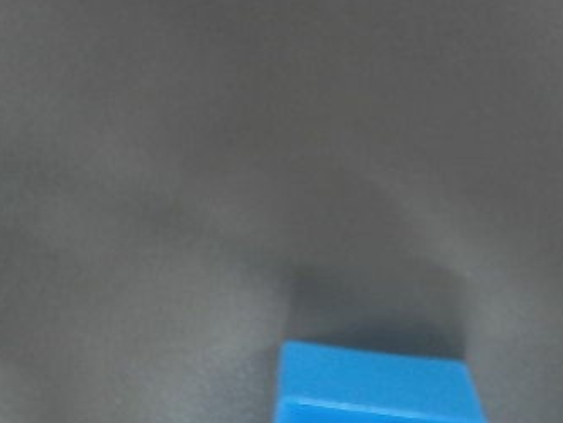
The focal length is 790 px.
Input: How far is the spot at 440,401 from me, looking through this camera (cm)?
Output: 11.2 cm
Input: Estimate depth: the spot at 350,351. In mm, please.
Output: 123 mm
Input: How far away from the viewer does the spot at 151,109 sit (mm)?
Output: 115 mm
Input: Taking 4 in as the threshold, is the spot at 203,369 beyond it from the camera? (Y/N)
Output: Y
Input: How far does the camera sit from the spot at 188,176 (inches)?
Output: 4.7 in
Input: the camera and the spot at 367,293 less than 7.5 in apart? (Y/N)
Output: Y
